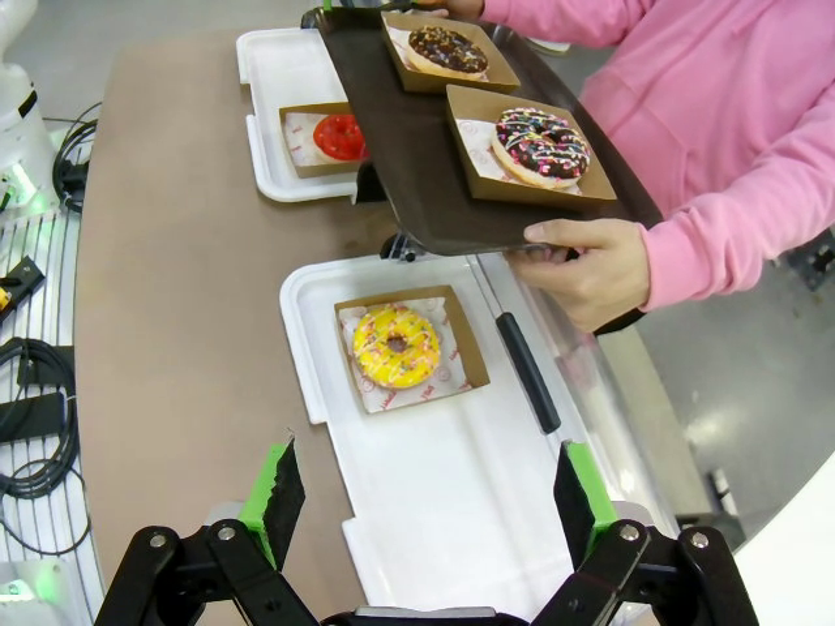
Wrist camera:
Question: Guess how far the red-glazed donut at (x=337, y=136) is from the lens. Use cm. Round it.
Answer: 63 centimeters

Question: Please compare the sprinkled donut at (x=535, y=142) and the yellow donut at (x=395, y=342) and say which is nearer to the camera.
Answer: the sprinkled donut

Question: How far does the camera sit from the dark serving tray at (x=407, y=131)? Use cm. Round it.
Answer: 41 centimeters

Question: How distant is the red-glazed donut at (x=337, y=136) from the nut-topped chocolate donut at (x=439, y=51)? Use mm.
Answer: 235 millimeters

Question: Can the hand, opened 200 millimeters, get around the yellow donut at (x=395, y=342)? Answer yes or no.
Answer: yes

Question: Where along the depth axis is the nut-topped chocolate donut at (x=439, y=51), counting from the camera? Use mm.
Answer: 437 millimeters

